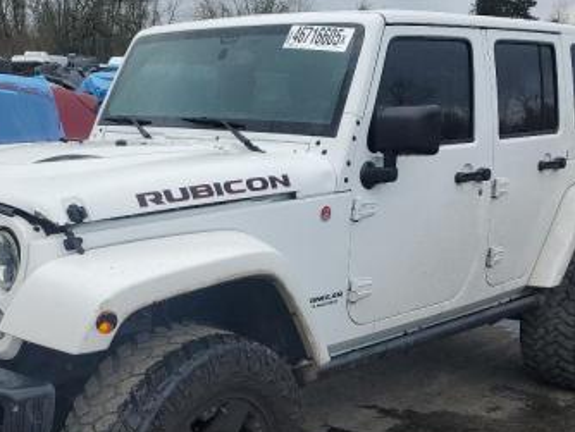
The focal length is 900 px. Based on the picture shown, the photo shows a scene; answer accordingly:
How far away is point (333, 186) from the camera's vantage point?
11.5 ft

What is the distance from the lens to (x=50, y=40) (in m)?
48.2

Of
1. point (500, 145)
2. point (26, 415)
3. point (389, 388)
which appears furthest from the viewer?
point (389, 388)

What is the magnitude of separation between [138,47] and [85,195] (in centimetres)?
197

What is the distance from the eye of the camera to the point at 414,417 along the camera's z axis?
4.83 metres

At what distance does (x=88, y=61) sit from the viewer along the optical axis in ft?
91.0

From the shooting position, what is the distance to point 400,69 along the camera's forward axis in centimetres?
393

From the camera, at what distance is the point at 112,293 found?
253 cm

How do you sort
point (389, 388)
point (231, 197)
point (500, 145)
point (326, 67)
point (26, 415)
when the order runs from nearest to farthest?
1. point (26, 415)
2. point (231, 197)
3. point (326, 67)
4. point (500, 145)
5. point (389, 388)

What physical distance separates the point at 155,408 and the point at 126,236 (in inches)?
23.1

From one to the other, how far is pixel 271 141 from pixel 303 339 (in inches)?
33.2

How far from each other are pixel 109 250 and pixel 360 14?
1.70 metres

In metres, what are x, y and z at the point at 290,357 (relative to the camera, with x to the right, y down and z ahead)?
(0.01, 0.54, 3.46)

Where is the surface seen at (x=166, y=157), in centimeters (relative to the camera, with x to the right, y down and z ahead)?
(-46, -22, 342)

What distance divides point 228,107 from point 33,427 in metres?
1.80

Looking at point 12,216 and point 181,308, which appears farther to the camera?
point 181,308

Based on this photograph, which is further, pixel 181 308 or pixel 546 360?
pixel 546 360

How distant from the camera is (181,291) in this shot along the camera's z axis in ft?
9.11

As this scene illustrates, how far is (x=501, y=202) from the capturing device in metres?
4.52

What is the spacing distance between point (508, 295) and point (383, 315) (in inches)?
48.0

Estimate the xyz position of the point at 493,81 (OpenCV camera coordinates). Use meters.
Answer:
(0.98, -0.63, 4.46)

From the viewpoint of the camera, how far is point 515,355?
6047mm

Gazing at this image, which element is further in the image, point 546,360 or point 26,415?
point 546,360
